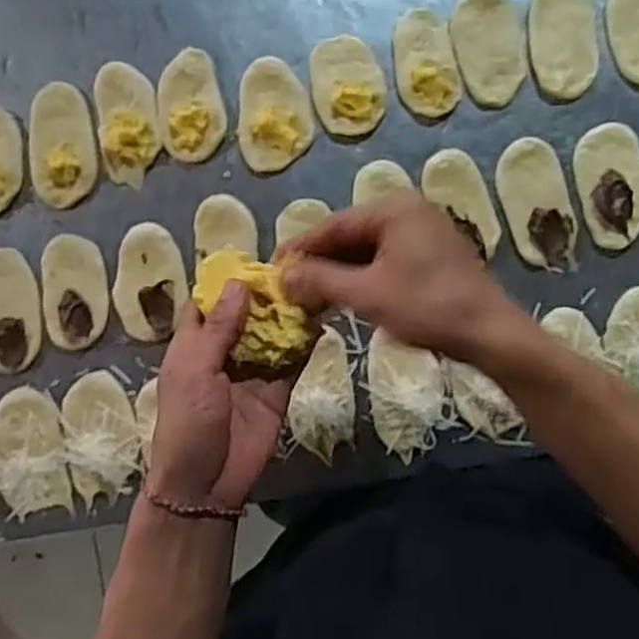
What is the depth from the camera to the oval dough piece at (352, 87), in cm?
57.7
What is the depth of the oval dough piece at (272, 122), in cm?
57.8
